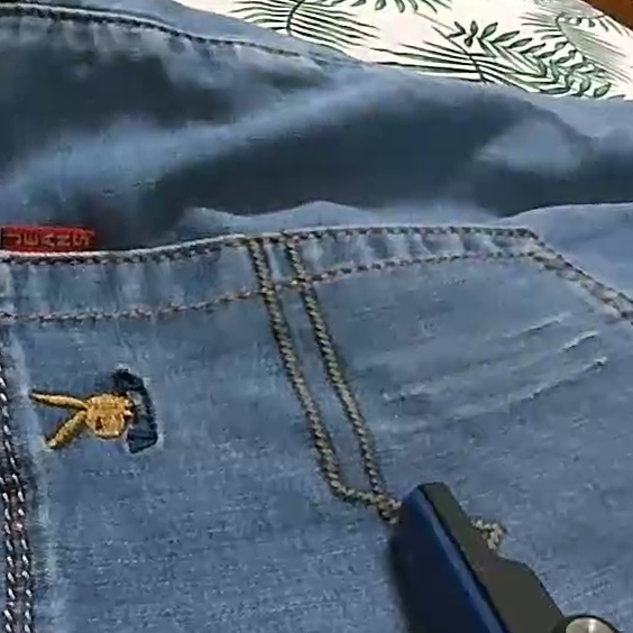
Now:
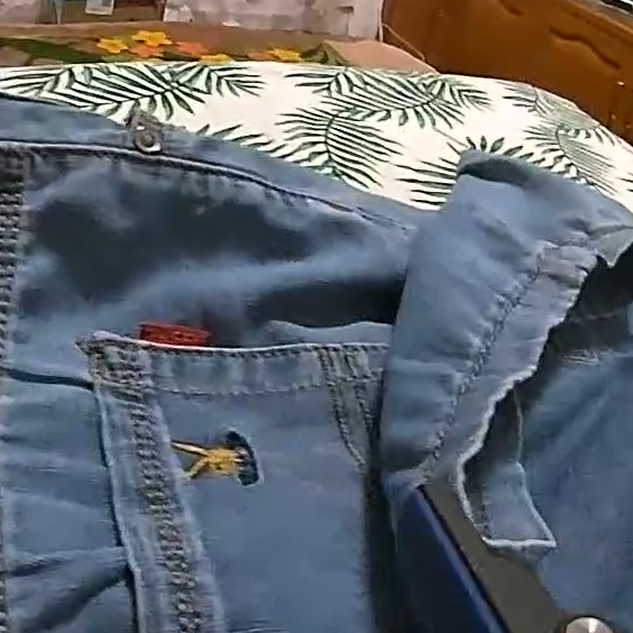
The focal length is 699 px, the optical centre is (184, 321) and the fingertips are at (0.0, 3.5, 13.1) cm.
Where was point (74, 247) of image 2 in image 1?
out of view
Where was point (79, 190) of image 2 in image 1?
out of view
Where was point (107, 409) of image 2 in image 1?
out of view
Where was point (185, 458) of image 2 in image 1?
[51, 417]
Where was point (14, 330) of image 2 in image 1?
out of view
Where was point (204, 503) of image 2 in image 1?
[72, 487]
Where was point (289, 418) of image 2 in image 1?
[206, 346]
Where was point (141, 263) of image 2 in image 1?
[4, 147]
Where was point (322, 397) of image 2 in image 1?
[254, 312]
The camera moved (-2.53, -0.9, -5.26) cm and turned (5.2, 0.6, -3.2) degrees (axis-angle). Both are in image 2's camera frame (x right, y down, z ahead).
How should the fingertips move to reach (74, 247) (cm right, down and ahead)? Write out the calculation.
In image 1: out of view, so can't triangulate
Depth by eye ≈ 18.3 cm
Right of the camera = (x - centre x) * depth / focal length = (74 - 184) * 18.3 / 699 = -2.9 cm
Down from the camera = (y - centre y) * depth / focal length = (247 - 321) * 18.3 / 699 = -1.9 cm
From the fingertips = (right, down, depth) - fingertips = (-2.9, -1.9, 18.3) - (0.0, 3.5, 13.1) = (-2.9, -5.4, 5.2) cm
Between the fingers? no
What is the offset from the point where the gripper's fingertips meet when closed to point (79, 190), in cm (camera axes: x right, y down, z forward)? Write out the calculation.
In image 1: out of view, so can't triangulate
Depth by eye ≈ 18.2 cm
Right of the camera = (x - centre x) * depth / focal length = (79 - 184) * 18.2 / 699 = -2.7 cm
Down from the camera = (y - centre y) * depth / focal length = (190 - 321) * 18.2 / 699 = -3.4 cm
From the fingertips = (right, down, depth) - fingertips = (-2.7, -3.4, 18.2) - (0.0, 3.5, 13.1) = (-2.7, -6.9, 5.1) cm
Between the fingers? no
